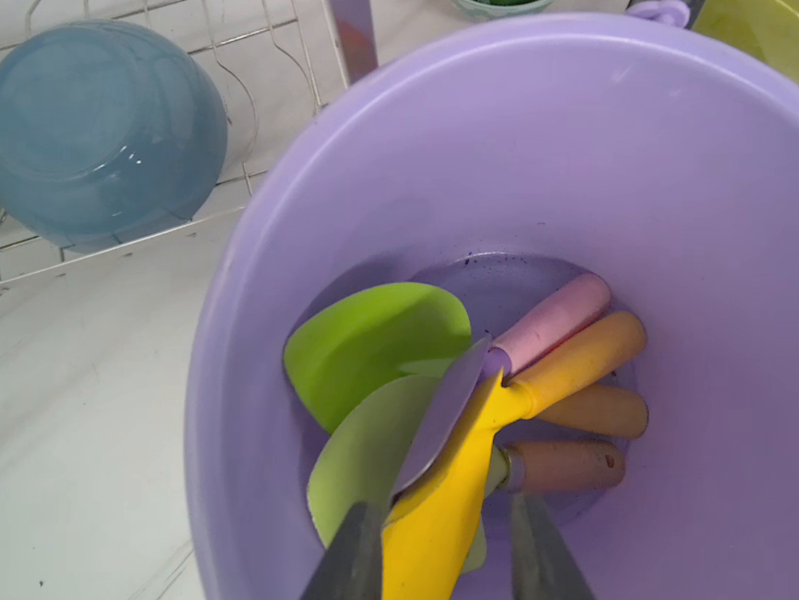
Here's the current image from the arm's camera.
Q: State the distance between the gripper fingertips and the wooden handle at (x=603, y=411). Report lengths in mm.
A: 185 mm
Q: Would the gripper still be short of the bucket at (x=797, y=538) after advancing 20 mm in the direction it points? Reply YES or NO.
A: YES
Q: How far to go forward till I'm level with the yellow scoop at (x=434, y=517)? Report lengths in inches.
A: 1.1 in
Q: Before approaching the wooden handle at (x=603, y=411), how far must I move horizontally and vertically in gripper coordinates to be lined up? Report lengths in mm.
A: 91 mm right, then 99 mm down
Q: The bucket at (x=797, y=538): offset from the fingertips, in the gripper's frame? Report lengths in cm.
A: 12.5 cm right, then 7.1 cm down, then 4.3 cm forward
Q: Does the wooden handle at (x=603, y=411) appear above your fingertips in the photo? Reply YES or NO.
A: YES
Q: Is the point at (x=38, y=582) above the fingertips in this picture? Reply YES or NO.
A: NO
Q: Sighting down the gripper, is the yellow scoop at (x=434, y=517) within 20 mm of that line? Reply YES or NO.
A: NO
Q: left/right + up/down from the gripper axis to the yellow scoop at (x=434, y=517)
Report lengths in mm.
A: 2 mm right, then 38 mm down
